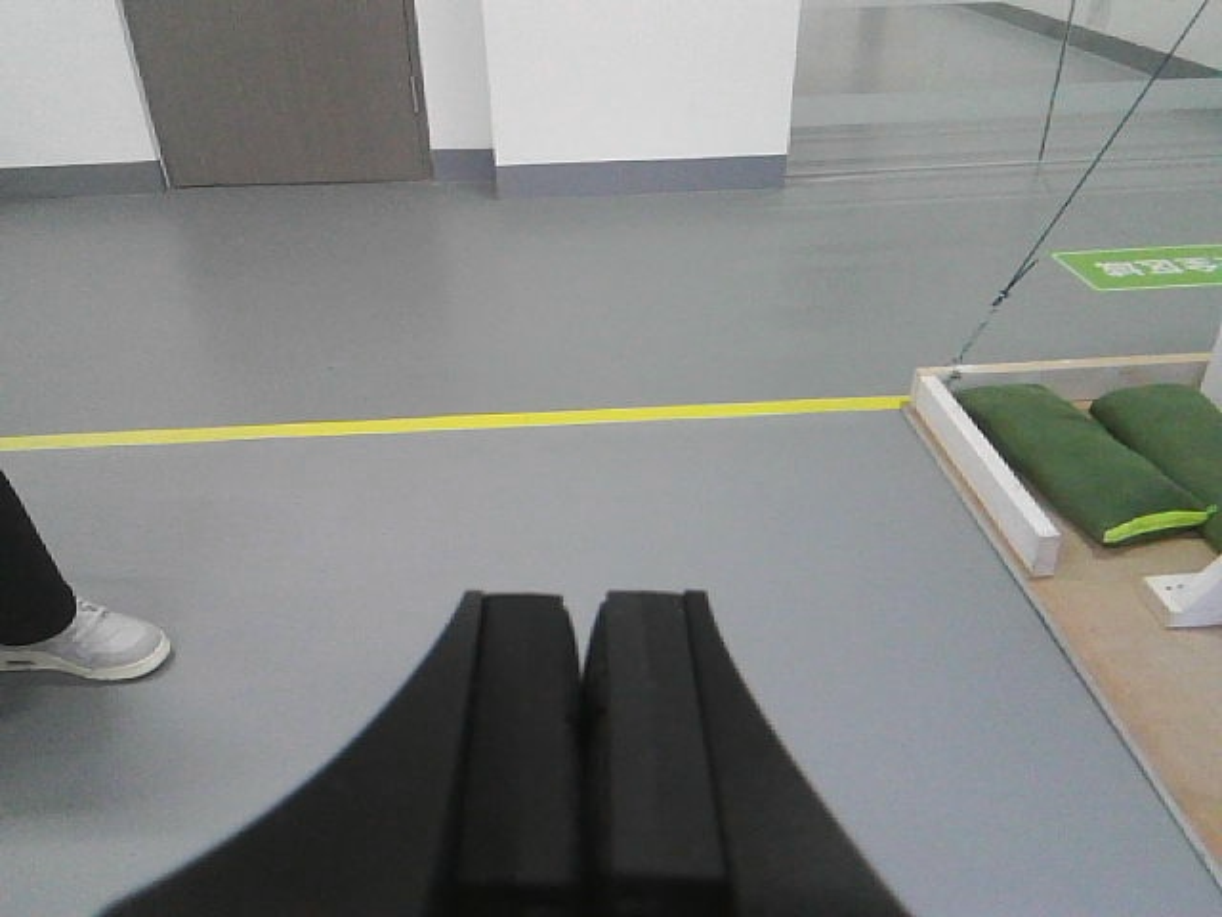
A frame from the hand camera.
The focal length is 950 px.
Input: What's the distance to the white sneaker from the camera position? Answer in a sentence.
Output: The white sneaker sits about 130.8 centimetres away.
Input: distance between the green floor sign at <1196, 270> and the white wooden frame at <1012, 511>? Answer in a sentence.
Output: It comes to 140.6 centimetres.
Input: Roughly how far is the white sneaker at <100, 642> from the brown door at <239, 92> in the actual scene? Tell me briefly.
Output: Looks like 235.4 centimetres.
